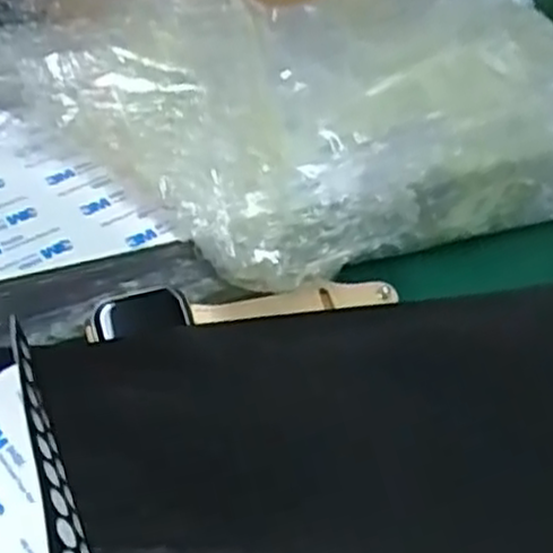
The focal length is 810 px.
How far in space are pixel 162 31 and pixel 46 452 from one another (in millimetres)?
203

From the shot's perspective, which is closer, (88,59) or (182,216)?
(182,216)

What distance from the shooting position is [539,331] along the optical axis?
0.361 m

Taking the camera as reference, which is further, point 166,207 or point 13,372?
point 166,207

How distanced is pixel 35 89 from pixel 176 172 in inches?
3.28

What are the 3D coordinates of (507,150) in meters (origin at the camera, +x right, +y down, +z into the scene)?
(0.097, -0.052, 0.361)

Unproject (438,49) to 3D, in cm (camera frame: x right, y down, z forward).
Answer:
(7.5, -10.5, 40.4)

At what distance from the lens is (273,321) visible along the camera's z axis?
13.04 inches

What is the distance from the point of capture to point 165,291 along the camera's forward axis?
329 mm

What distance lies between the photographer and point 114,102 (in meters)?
0.353

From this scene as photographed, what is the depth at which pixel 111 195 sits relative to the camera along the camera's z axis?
1.124ft

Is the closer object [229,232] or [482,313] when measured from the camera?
[229,232]

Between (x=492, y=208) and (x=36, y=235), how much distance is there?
0.657 feet

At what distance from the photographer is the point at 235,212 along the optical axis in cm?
32.1

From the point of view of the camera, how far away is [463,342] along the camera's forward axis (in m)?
0.356

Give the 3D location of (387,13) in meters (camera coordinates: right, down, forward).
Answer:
(0.054, -0.128, 0.425)

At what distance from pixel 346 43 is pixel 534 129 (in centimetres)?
10.9

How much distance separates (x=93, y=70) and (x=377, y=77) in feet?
0.428

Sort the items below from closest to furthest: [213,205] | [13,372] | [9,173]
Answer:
[13,372]
[213,205]
[9,173]

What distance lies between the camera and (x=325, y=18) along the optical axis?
1.391 ft

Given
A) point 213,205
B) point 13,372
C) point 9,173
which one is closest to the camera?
point 13,372

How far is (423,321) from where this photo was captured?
0.351m

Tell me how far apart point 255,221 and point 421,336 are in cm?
9.0
